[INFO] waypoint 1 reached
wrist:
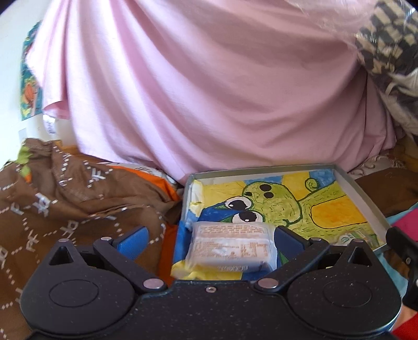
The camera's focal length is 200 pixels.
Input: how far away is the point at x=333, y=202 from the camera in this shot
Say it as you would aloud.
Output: Thirty-four centimetres
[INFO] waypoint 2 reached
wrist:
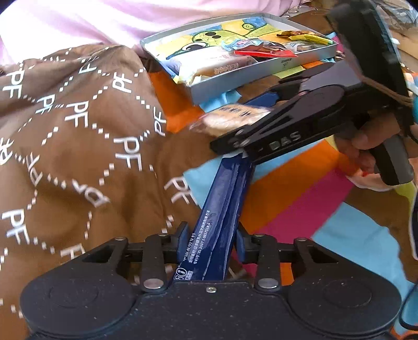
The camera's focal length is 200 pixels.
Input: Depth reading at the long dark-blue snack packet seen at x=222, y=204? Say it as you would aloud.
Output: Fourteen centimetres
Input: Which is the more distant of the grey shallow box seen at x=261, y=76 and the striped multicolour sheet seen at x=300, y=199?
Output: The grey shallow box
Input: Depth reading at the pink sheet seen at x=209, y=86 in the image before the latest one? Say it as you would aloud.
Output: Thirty-eight centimetres
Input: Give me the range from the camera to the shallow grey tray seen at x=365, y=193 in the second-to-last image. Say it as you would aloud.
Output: Thirty centimetres
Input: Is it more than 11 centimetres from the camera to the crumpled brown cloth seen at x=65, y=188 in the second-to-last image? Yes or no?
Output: Yes
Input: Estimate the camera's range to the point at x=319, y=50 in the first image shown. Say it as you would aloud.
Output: Thirty-five centimetres
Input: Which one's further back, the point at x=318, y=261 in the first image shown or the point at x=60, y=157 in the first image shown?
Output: The point at x=60, y=157 in the first image shown
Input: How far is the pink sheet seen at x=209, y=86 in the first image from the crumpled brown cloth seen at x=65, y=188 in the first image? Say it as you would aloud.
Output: Thirty-four centimetres
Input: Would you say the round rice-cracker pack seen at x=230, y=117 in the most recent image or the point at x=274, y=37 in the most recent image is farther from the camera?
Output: The point at x=274, y=37 in the most recent image
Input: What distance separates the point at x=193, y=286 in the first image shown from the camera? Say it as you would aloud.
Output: Six centimetres
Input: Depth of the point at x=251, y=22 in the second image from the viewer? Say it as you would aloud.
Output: Thirty-eight centimetres
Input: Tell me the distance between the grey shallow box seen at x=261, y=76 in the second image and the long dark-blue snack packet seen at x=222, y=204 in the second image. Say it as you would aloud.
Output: Twenty-two centimetres
